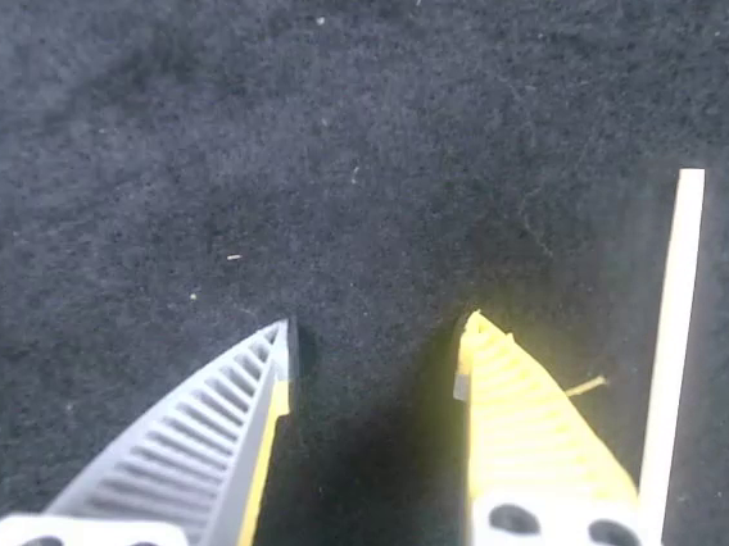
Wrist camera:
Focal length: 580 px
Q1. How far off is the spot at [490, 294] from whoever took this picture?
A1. 16.0 centimetres from the camera.

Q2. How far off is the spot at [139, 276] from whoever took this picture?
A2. 15.3 centimetres from the camera.

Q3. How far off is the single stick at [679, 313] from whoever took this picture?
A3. 16.6 centimetres from the camera.

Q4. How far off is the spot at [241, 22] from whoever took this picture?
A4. 15.2 centimetres from the camera.

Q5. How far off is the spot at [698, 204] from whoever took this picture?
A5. 16.5 centimetres from the camera.

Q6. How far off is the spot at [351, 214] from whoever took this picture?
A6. 15.5 centimetres from the camera.

